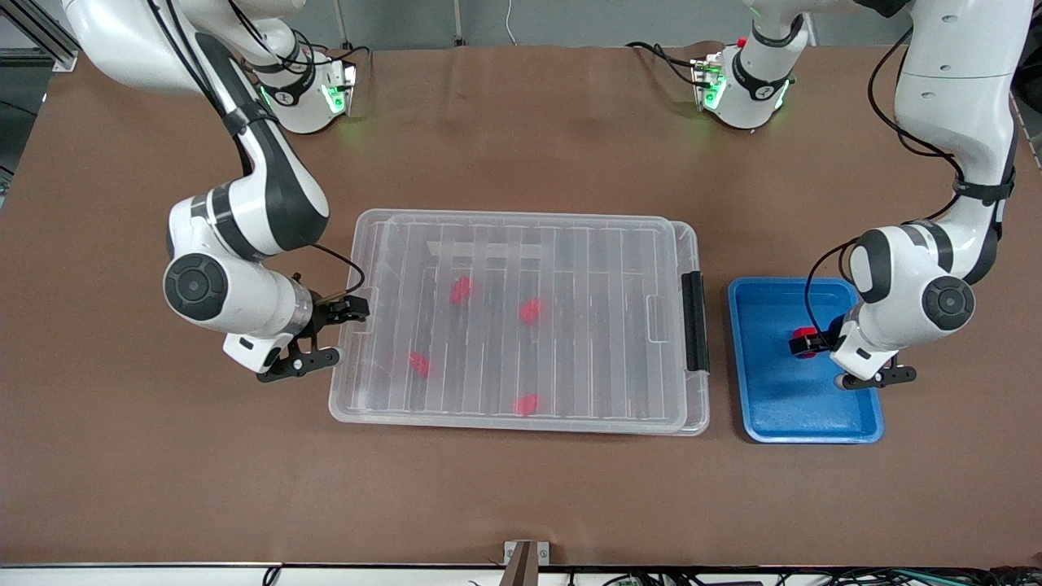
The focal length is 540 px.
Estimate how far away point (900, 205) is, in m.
1.209
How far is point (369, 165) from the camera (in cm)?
127.2
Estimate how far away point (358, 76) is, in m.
1.352
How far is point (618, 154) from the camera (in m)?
1.271
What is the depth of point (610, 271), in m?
0.967
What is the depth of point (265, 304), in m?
0.611
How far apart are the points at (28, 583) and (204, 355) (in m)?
0.481
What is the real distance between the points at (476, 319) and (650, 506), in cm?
47.5
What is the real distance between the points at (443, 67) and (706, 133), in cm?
67.6
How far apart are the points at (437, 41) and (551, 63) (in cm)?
135.5
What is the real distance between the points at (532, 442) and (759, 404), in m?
0.451
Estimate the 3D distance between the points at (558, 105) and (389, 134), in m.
0.418
